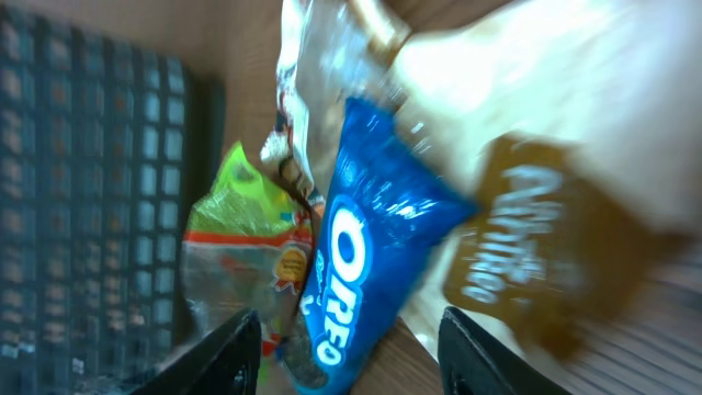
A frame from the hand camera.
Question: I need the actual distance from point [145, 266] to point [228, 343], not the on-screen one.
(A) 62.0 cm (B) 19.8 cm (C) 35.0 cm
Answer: C

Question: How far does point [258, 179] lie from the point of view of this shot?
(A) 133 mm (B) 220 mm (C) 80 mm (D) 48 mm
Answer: B

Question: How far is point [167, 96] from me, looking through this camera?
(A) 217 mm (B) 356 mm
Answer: B

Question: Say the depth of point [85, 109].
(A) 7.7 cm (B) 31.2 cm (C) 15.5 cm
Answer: B

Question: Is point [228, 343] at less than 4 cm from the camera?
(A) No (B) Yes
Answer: A

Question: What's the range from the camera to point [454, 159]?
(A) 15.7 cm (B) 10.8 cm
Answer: B

